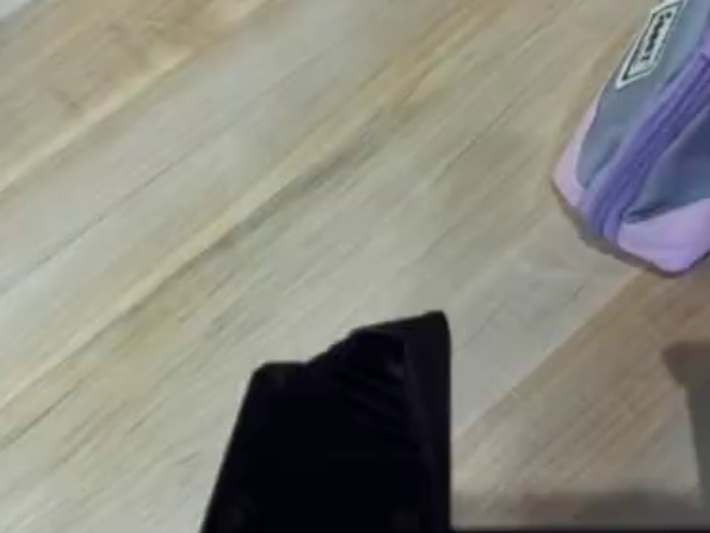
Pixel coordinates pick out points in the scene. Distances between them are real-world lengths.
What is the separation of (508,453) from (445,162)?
0.131 m

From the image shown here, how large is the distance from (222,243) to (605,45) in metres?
0.200

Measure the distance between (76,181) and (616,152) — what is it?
0.810ft

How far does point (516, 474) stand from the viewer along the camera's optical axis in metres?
0.263

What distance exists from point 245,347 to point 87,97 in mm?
158

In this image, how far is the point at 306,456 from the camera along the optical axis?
13.9 cm

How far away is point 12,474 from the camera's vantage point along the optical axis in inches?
11.94

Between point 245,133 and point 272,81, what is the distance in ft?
0.099

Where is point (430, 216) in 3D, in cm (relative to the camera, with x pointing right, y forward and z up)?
(3.3, 30.8, 2.2)

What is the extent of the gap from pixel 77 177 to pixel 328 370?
0.233 meters

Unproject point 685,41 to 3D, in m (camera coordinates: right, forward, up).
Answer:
(0.112, 0.226, 0.076)

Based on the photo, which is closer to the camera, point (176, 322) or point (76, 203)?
point (176, 322)

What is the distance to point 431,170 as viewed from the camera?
1.036 ft

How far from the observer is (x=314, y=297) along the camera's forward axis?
0.305 m

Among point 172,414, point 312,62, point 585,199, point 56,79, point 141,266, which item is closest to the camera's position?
point 585,199

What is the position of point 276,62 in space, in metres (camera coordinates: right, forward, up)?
(-0.037, 0.353, 0.100)

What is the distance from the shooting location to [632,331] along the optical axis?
27.2cm

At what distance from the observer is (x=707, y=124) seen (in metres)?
0.223

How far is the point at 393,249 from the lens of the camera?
0.306 metres

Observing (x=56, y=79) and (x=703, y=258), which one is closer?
(x=703, y=258)

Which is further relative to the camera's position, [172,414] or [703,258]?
[172,414]

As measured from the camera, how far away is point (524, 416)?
27.0 centimetres

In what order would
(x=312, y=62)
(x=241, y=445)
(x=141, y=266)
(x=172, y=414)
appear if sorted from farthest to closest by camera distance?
(x=312, y=62), (x=141, y=266), (x=172, y=414), (x=241, y=445)
